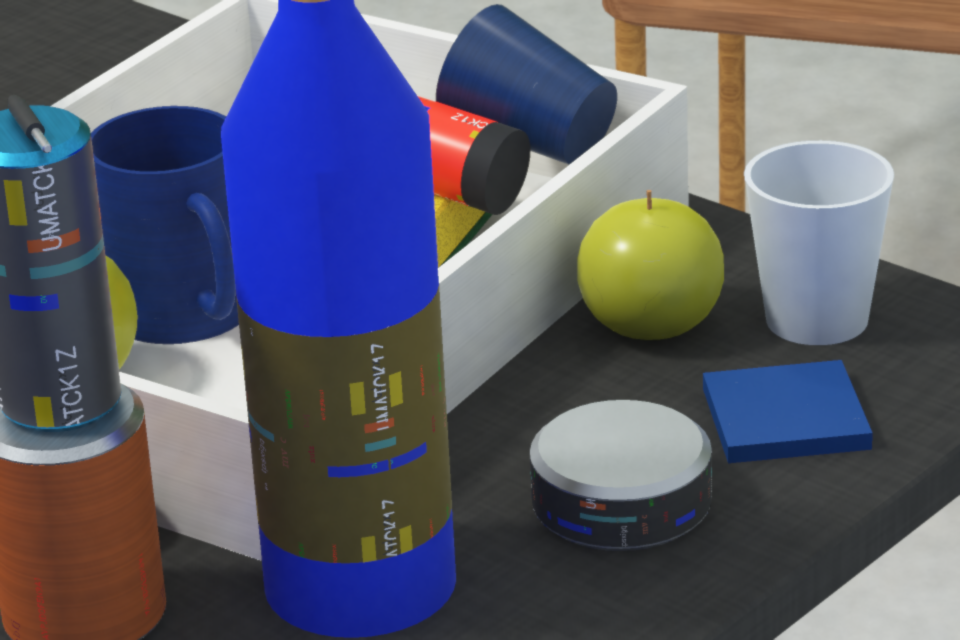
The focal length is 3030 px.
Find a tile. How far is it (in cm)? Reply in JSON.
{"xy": [786, 411], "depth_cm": 148.5}
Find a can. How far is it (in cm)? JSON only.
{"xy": [621, 475], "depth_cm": 139.5}
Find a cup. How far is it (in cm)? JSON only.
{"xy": [818, 236], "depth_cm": 151.7}
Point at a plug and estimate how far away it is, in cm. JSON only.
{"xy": [28, 122], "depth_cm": 124.7}
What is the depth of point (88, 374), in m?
1.294
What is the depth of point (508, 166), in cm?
161.4
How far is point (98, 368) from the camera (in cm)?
129.7
